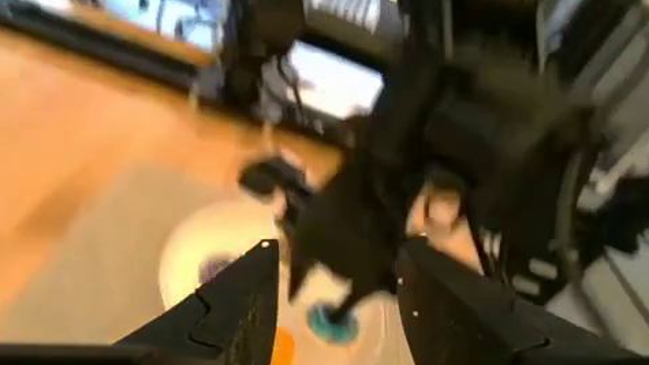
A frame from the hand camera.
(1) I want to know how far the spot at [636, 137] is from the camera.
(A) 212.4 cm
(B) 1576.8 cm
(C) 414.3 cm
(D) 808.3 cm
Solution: A
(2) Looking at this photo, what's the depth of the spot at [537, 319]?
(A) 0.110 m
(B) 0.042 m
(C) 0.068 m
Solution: C
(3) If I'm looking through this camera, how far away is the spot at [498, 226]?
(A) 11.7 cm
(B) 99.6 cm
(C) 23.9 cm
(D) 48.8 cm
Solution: C
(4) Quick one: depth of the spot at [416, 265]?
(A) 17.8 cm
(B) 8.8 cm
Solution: B
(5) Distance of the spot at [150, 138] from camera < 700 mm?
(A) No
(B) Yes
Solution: B
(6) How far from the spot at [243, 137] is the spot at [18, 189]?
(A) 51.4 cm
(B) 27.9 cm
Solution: B
